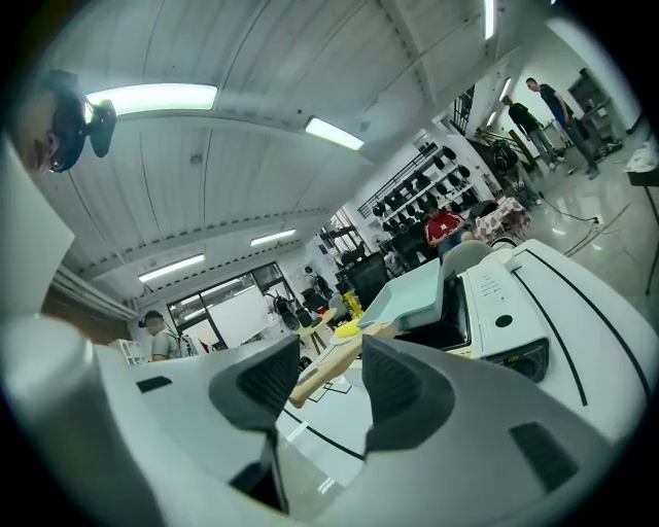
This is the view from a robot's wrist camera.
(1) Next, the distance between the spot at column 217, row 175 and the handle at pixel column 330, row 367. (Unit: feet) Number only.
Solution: 7.8
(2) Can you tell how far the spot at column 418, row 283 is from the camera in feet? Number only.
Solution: 1.2
